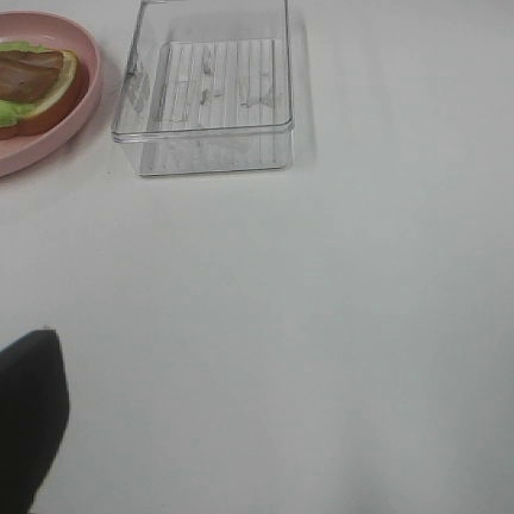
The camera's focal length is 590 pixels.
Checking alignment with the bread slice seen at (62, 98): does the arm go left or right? Hmm, left.
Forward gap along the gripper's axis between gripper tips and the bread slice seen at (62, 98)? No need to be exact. Approx. 16 in.
